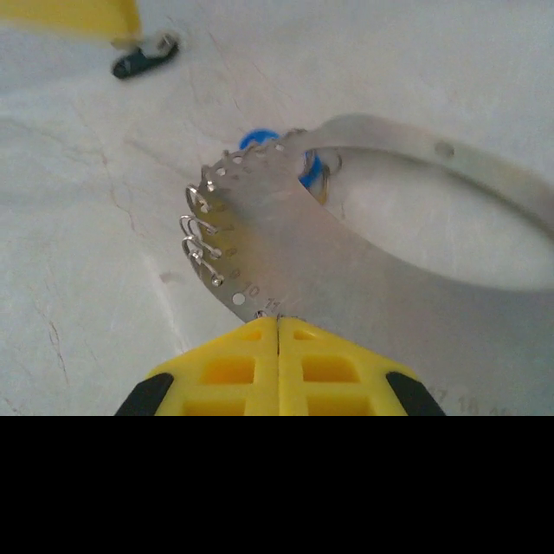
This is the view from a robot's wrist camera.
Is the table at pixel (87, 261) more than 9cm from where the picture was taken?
Yes.
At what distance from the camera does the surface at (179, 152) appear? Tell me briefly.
About 19.8cm from the camera.
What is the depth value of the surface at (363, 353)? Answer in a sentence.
I'd estimate 7.0cm.
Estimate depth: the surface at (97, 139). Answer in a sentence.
I'd say 21.6cm.
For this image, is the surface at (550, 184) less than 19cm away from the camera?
Yes.
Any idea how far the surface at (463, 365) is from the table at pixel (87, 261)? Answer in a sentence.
It's about 18.6cm.
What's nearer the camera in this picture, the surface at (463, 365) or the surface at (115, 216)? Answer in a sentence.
Pretty sure it's the surface at (463, 365).
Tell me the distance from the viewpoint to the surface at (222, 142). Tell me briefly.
Approximately 19.2cm.
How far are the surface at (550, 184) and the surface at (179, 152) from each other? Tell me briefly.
Looks like 18.3cm.
